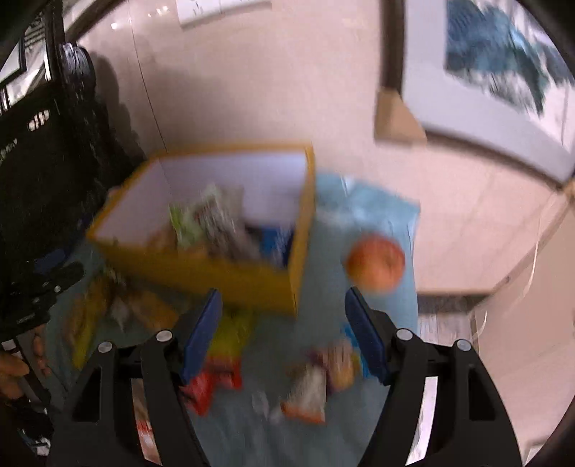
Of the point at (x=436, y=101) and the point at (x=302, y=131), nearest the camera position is the point at (x=436, y=101).
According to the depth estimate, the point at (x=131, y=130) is 0.428 m from the camera.
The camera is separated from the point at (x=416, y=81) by 0.235 m.
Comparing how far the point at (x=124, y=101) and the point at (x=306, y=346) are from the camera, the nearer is the point at (x=306, y=346).
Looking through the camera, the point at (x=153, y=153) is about 0.481 m away.
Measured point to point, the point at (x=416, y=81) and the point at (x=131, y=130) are 0.638 m apart.
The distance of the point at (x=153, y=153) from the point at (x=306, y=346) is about 0.563 m.
